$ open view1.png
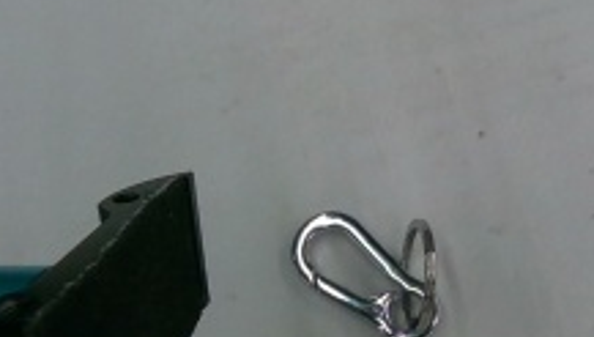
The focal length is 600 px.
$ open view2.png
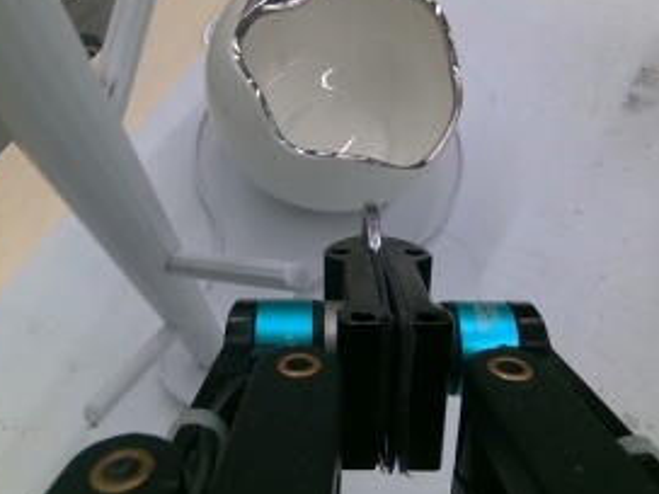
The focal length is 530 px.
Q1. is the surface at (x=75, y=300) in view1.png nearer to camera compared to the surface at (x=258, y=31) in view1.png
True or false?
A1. true

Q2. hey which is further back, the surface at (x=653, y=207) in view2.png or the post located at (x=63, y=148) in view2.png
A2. surface at (x=653, y=207) in view2.png

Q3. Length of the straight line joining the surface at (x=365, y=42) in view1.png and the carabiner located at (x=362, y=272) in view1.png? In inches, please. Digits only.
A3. 3.1

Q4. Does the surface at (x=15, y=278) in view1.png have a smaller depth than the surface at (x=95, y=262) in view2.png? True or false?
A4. true

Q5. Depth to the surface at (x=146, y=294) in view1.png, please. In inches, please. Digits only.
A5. 3.4

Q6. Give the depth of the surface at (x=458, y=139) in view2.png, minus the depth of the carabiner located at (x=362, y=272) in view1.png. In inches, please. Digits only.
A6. 7.1

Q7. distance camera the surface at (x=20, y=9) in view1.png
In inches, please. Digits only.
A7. 8.8

